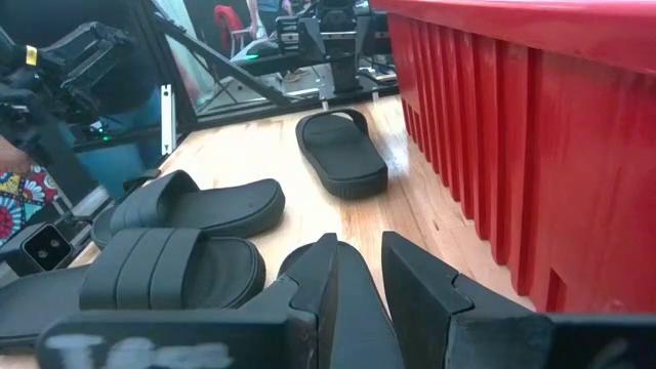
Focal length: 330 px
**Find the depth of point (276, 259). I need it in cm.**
About 32.7 cm

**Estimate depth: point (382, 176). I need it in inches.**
About 14.9 in

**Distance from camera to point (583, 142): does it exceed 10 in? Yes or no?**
No

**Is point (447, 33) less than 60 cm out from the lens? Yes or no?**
Yes

